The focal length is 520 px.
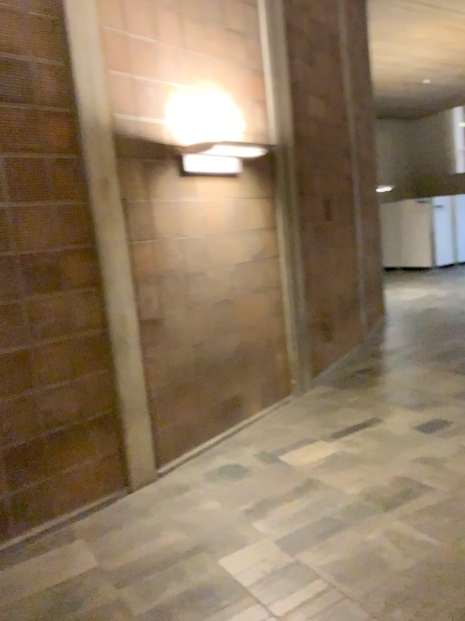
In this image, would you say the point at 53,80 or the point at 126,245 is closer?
the point at 53,80

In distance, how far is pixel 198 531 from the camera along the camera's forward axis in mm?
2771

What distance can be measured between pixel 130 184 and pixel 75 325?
0.95 metres

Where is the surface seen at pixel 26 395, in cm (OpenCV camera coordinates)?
(-112, 47, 283)

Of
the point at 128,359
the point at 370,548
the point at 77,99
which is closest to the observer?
the point at 370,548

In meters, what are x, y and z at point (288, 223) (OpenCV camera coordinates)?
(0.49, -0.77, 4.69)

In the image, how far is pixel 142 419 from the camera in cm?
339

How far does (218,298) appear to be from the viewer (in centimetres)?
397

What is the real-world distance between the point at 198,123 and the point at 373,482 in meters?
2.68

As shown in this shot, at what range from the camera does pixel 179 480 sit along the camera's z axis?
3.38m

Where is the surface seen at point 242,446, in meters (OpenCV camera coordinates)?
(0.06, 1.00, 3.81)

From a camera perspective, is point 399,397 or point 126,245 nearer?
point 126,245

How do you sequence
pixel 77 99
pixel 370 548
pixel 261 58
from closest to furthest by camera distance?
pixel 370 548
pixel 77 99
pixel 261 58

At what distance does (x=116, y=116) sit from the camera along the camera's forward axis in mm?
3180

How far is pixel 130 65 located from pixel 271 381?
2672 mm

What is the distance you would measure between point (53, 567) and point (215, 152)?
8.88 ft

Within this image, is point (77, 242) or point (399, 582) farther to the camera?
point (77, 242)

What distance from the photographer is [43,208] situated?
286cm

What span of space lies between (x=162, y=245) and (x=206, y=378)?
105cm

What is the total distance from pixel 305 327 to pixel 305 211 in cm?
109

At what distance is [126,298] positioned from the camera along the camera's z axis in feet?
10.6

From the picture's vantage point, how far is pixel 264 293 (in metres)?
4.42

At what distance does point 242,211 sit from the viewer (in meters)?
4.18
